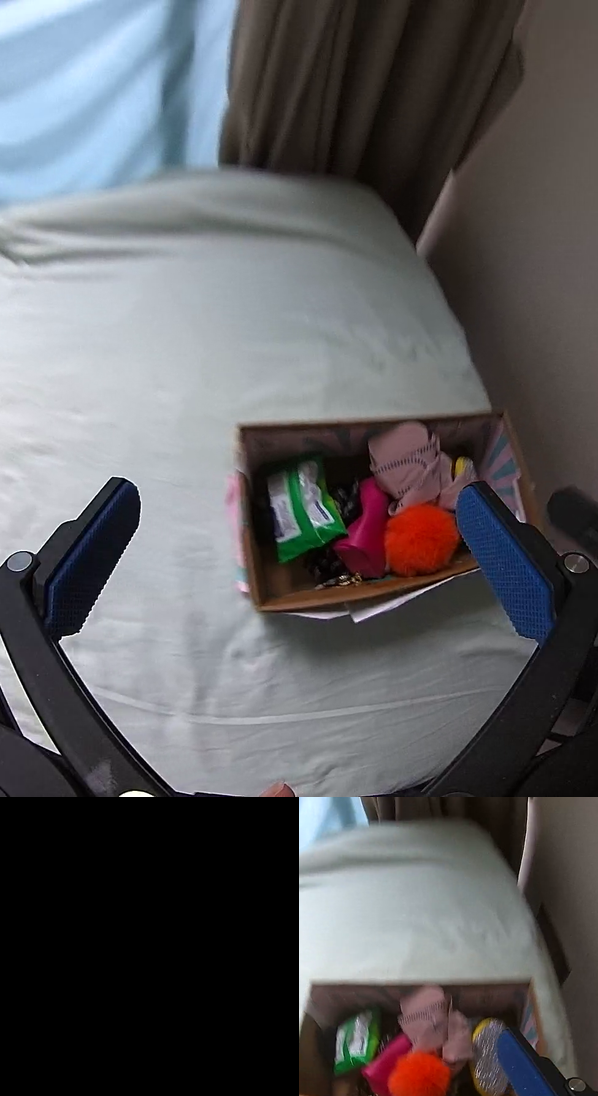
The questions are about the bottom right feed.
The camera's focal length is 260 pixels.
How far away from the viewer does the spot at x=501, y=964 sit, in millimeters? Depth: 440 millimeters.
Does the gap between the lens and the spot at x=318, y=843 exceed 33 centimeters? Yes.
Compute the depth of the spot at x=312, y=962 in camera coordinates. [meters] Depth: 0.45 meters.
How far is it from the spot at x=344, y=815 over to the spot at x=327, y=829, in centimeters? 10 centimeters or so.
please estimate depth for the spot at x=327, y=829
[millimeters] I'd estimate 869 millimeters.
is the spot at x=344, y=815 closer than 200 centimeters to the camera Yes.
